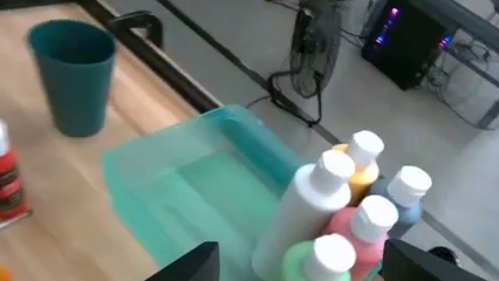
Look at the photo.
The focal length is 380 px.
- the dark cup near (73,47) offset left or right of the fingertips: left: 23 centimeters
- fingertips to the green tray near (198,177) along approach axis: 34 centimeters
- end effector approach distance the dark cup near (73,47): 34 centimeters
